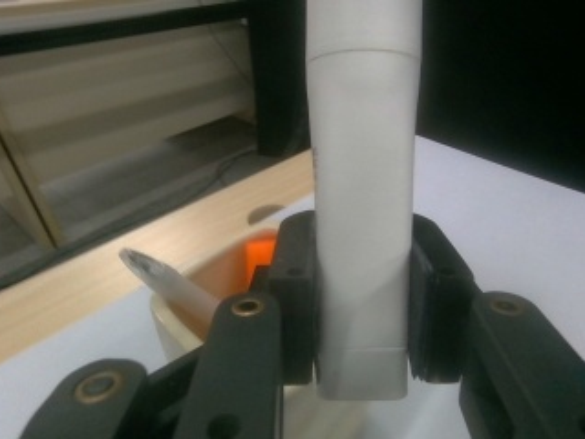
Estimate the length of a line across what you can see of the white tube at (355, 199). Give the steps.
Physical size ≈ 2.1 cm
Endpoints: (315, 199), (412, 199)
Size in pixels = 412 - 315 = 97 px
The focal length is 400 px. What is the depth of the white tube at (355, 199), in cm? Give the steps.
Distance from the camera = focal length · physical size / size in pixels = 400 · 2.1 / 97 = 8.7 cm
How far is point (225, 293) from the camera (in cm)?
19.5
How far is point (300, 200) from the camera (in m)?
0.42
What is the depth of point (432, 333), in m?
0.08
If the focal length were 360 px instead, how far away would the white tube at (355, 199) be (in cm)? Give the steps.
Distance from the camera = focal length · physical size / size in pixels = 360 · 2.1 / 97 = 7.8 cm
